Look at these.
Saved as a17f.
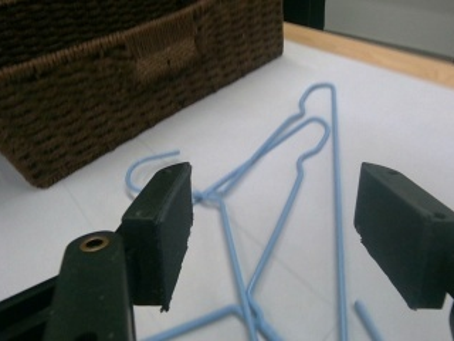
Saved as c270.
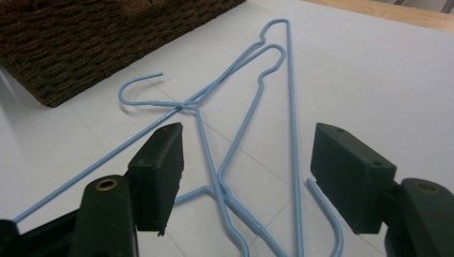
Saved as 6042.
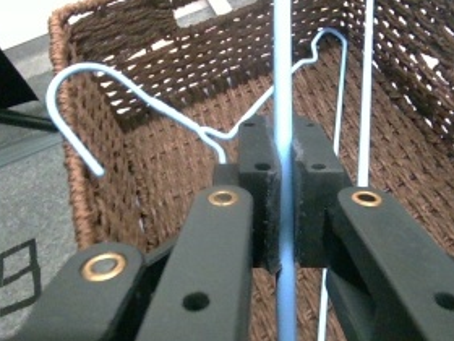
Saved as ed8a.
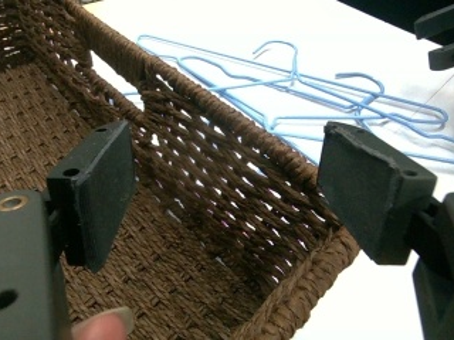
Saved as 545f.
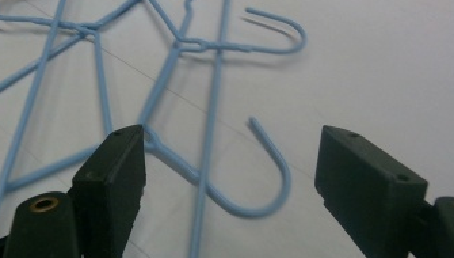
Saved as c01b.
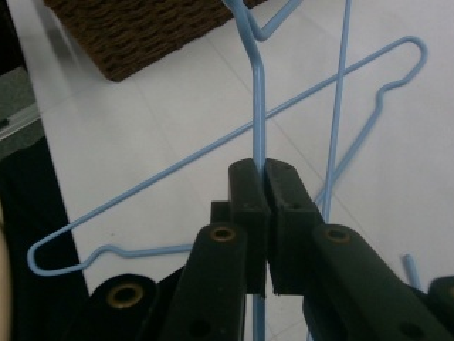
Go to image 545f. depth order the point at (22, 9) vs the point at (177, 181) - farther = the point at (22, 9)
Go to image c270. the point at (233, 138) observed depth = 22.6 cm
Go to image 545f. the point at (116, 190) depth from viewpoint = 6.9 cm
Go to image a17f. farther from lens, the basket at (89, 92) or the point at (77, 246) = the basket at (89, 92)
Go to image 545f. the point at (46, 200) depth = 6.3 cm
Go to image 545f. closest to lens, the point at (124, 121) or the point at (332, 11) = the point at (124, 121)
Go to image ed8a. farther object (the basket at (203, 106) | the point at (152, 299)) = the point at (152, 299)
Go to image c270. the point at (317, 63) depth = 28.4 cm
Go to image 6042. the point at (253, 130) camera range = 11.0 cm
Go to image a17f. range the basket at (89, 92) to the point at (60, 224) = 12.9 cm
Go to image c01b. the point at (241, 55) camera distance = 31.6 cm
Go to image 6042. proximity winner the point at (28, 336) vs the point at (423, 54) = the point at (28, 336)
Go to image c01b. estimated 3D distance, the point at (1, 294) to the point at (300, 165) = 30.8 cm
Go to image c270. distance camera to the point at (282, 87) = 26.4 cm
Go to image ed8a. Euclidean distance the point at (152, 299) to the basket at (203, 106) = 12.8 cm
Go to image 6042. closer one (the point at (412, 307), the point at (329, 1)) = the point at (412, 307)
